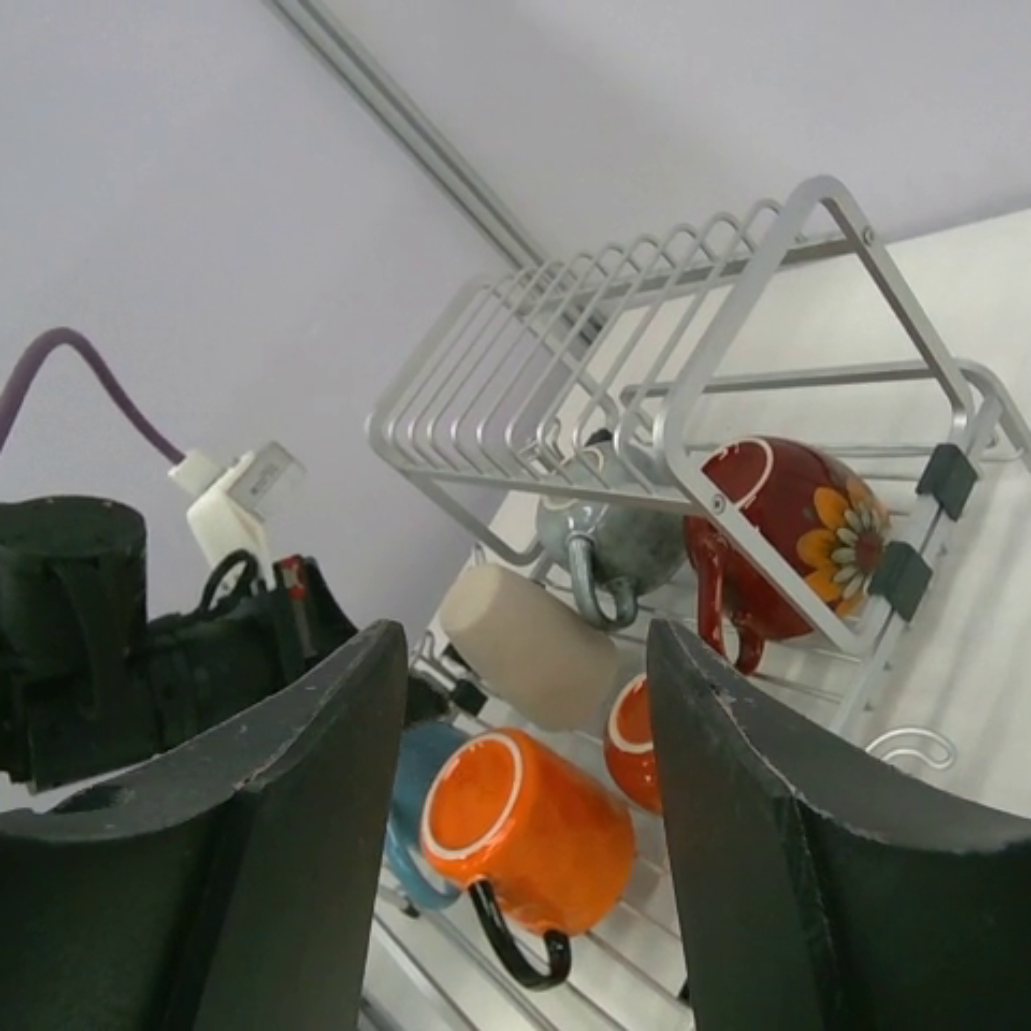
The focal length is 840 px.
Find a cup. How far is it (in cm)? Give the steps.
Location: (628, 750)
Edge pixels: (622, 692), (635, 801)
Size in pixels = √((635 - 622)² + (801 - 692)²) = 110 px
True size ≈ 5.5 cm
Depth = focal length × true size / size in pixels = 840 × 5.5 / 110 = 42.0 cm
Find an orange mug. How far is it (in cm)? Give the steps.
Location: (525, 828)
Edge pixels: (429, 795), (605, 914)
Size in pixels = √((605 - 429)² + (914 - 795)²) = 212 px
True size ≈ 11.0 cm
Depth = focal length × true size / size in pixels = 840 × 11.0 / 212 = 43.6 cm
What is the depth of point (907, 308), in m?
0.390
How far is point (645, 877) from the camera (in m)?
0.488
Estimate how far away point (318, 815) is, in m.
0.090
